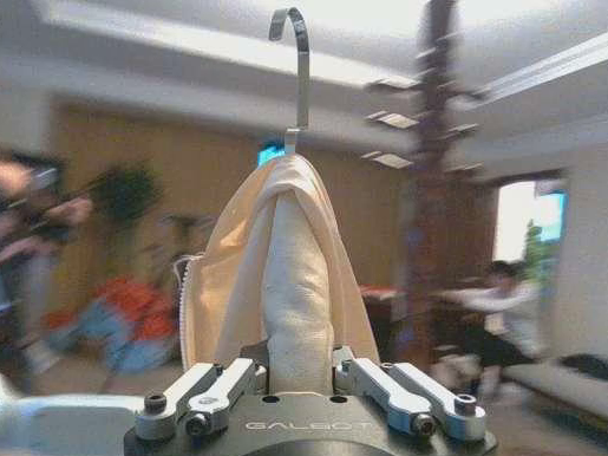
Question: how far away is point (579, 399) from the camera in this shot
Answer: ~316.0 centimetres

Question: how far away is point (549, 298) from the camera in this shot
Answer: ~439.5 centimetres

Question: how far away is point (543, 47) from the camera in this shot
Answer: ~322.2 centimetres

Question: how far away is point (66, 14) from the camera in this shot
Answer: ~306.0 centimetres

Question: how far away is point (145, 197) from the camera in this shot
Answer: ~418.5 centimetres

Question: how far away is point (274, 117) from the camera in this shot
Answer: ~457.9 centimetres

